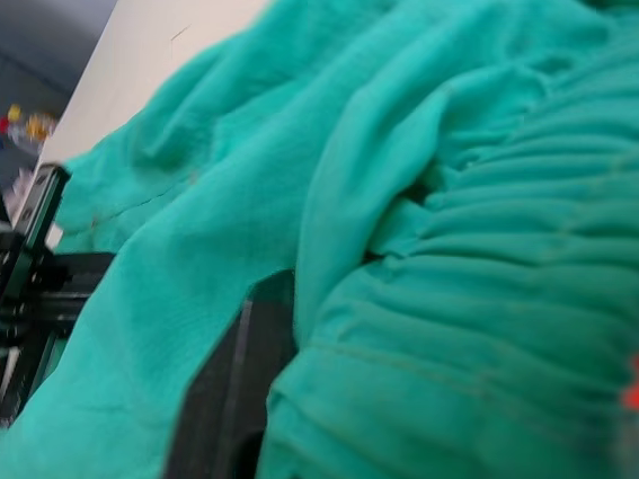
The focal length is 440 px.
The surface at column 391, row 287 lies at roughly 6 centimetres from the camera.
From the surface at column 391, row 287 to the surface at column 436, row 165 it is 2 centimetres.
The distance between the lens and the surface at column 391, row 121 is 7 centimetres.
The distance from the camera to the surface at column 274, row 162 comes out to 9 centimetres.
